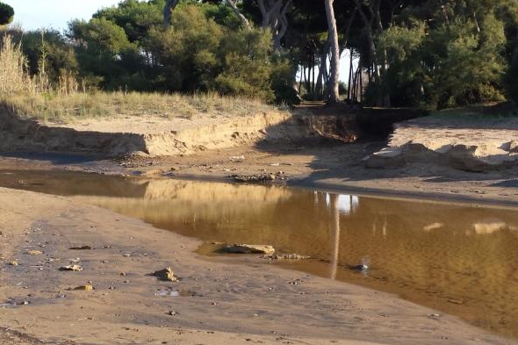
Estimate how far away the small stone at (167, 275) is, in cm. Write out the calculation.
Edge pixels: (151, 275), (178, 277)
True size ≈ 25.1 cm
Size in the image = sqrt((178 - 151)^2 + (277 - 275)^2) = 27 px
Focal length ≈ 690 px
Depth = focal length * true size / size in the image = 690 * 25.1 / 27 = 641.4 cm
